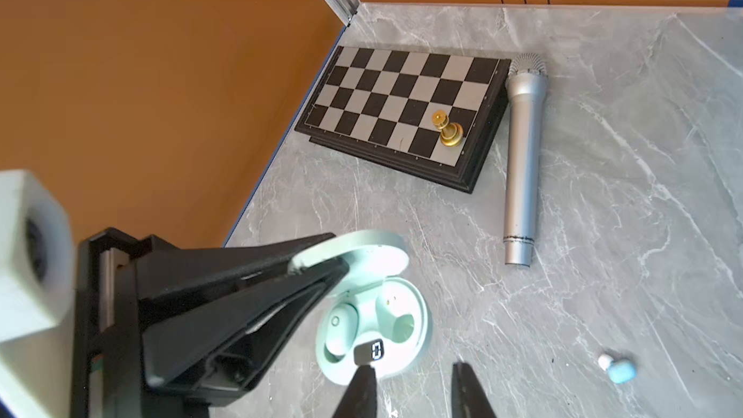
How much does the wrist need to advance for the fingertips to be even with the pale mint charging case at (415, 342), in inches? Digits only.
2.0
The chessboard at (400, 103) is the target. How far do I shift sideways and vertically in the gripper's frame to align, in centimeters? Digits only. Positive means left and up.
(1.3, -5.4)
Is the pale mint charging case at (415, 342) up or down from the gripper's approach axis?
down
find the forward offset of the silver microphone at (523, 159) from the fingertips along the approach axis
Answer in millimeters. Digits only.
292
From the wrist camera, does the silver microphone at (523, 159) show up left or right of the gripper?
right
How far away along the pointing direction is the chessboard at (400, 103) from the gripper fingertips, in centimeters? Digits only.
42.4
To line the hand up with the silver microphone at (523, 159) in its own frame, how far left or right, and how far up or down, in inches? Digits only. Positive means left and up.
(-4.8, -2.9)
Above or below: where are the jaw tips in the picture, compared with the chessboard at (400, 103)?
Below.
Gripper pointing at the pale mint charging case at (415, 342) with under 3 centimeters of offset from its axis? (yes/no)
No.
